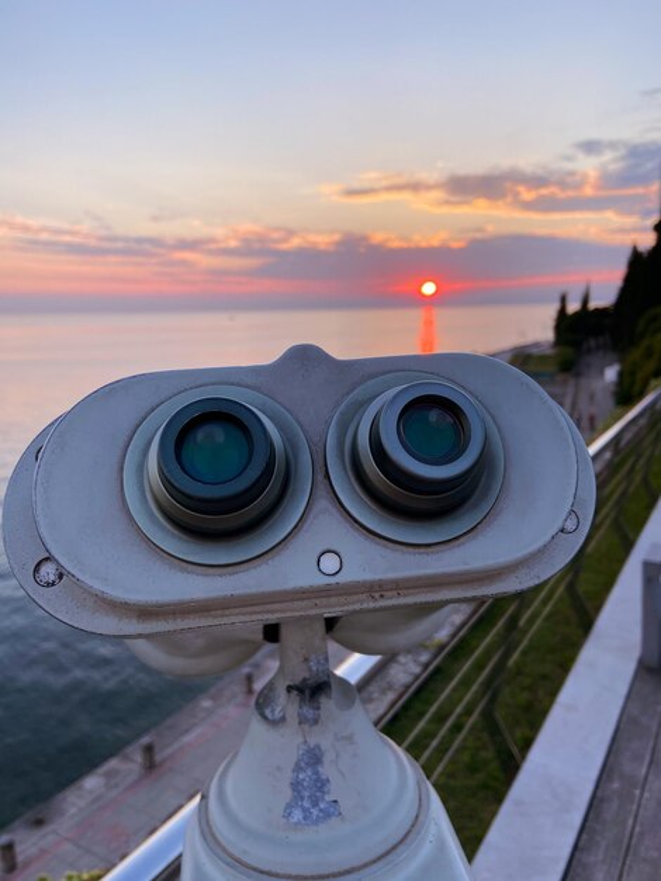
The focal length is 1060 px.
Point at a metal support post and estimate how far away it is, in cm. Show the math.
Position in the image: (319, 788)
Opposite edges: (246, 735), (469, 878)
Span in the image = sqrt((469 - 246)^2 + (878 - 735)^2) = 265 px
Actual span ≈ 12.0 cm
Distance from the camera = focal length * actual span / span in the image = 1060 * 12.0 / 265 = 48.0 cm
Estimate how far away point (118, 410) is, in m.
0.452
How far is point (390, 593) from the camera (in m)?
0.441
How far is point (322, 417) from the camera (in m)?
0.462
